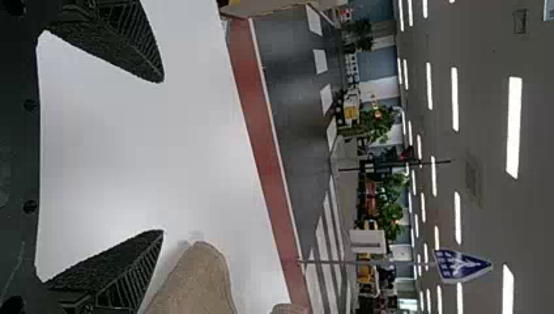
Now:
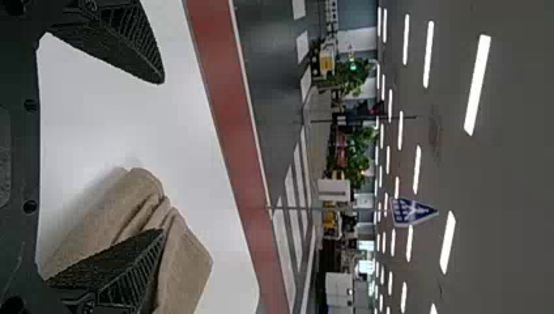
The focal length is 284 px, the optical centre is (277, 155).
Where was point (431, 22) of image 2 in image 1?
[454, 69]
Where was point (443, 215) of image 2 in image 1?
[498, 270]
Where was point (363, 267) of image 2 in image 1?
out of view
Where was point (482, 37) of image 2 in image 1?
[512, 79]
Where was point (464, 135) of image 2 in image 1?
[507, 178]
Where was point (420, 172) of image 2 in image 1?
[461, 219]
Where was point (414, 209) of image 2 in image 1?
[463, 263]
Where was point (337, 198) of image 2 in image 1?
[372, 250]
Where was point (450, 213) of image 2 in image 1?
[505, 268]
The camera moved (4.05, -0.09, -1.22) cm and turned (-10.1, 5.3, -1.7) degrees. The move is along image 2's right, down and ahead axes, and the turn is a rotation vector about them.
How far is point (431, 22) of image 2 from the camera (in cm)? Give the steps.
In image 1: (454, 69)
Lens distortion: small
Without the rotation = (454, 69) rotated by (10.1, -5.3, 1.7) degrees = (433, 22)
Disparity in x = 433 - 431 = 2 px, too small to triangulate
Depth ~ 545.7 cm
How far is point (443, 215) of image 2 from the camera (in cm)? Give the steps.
In image 1: (498, 270)
Lens distortion: small
Without the rotation = (498, 270) rotated by (10.1, -5.3, 1.7) degrees = (446, 215)
Disparity in x = 446 - 443 = 3 px, too small to triangulate
Depth ~ 510.1 cm
